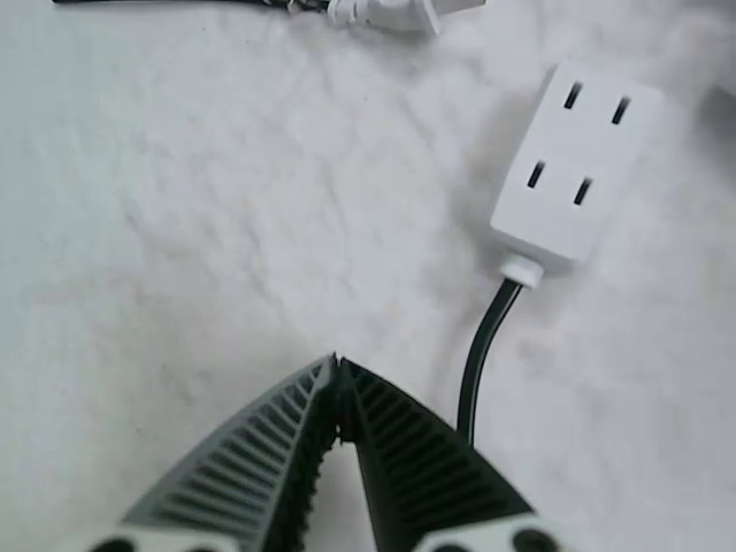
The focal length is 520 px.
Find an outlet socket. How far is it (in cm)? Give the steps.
Pixel: (570, 171)
Endpoints: (533, 256), (609, 80)
Size in the image = √((609 − 533)² + (256 − 80)²) = 192 px
Real size ≈ 4.3 cm
Distance from the camera = focal length × real size ÷ size in the image = 520 × 4.3 ÷ 192 = 11.6 cm
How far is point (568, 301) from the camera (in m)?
0.133
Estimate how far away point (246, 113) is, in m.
0.165
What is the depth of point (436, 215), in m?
0.145
